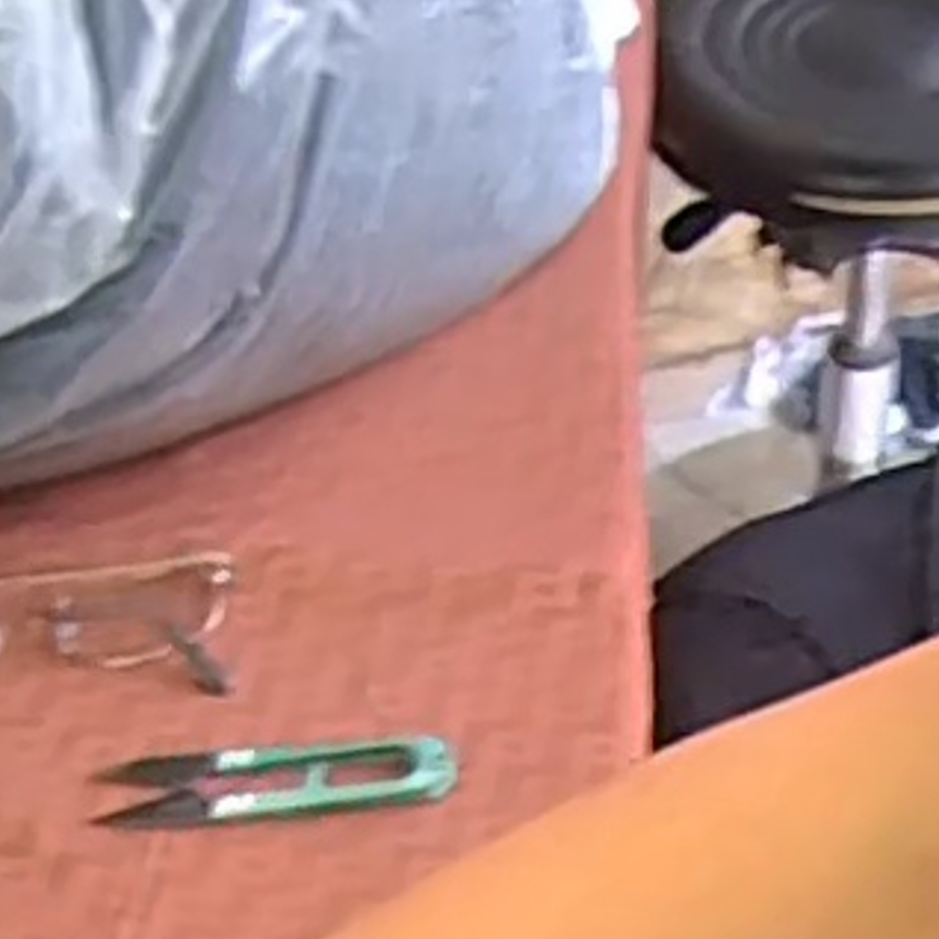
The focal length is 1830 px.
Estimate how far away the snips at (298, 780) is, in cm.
52.5
